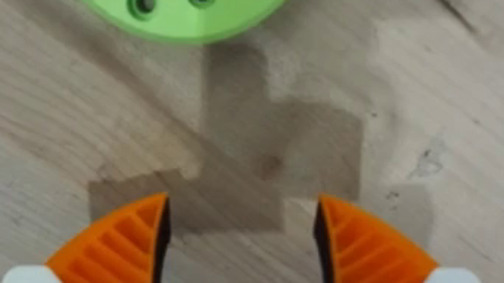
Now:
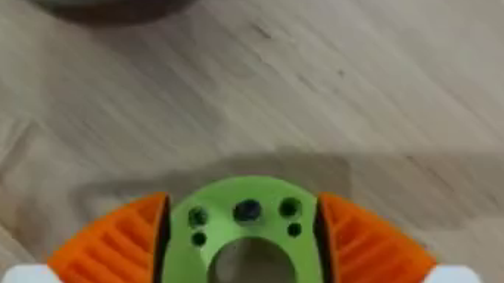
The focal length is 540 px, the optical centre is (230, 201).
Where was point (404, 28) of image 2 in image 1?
out of view
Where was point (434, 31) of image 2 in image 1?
out of view
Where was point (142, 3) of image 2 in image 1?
out of view
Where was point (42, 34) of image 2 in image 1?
out of view
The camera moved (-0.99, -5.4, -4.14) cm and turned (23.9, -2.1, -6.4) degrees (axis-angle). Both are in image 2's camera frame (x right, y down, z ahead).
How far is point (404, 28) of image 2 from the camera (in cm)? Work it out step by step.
In image 1: out of view, so can't triangulate
Estimated depth ≈ 24.1 cm
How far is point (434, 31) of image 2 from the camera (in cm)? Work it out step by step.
In image 1: out of view, so can't triangulate
Estimated depth ≈ 24.0 cm
